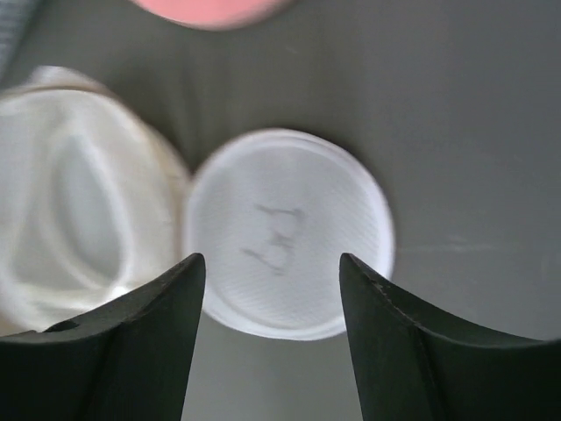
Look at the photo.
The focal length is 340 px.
The straight-line distance between the black logo at pixel [289, 231] and the surface at [203, 269] is 0.123 m.
Looking through the camera, the black logo at pixel [289, 231] is about 0.262 m away.
The distance between the lens and the surface at [510, 98] is 0.205 m.
Measured from the camera, the surface at [138, 403] is 0.077 m away.
From where the picture was taken, the surface at [374, 174] is about 0.237 m away.
The depth of the surface at [163, 103] is 0.267 m.
The surface at [112, 325] sits 0.073 m from the camera.
The surface at [440, 27] appears at a camera distance of 0.206 m.
